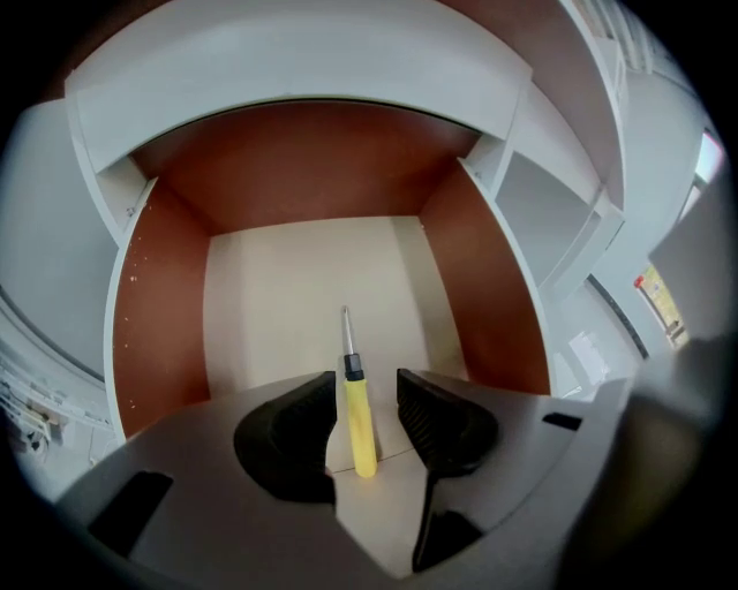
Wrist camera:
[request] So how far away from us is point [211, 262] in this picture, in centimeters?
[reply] ~15.0 cm
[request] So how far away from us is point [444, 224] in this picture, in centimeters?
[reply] ~17.6 cm
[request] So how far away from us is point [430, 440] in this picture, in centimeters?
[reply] ~6.3 cm
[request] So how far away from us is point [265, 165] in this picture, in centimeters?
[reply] ~11.1 cm
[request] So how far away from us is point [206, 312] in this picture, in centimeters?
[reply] ~13.6 cm
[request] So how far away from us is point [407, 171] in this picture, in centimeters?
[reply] ~14.9 cm
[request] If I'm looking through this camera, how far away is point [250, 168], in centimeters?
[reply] ~10.8 cm
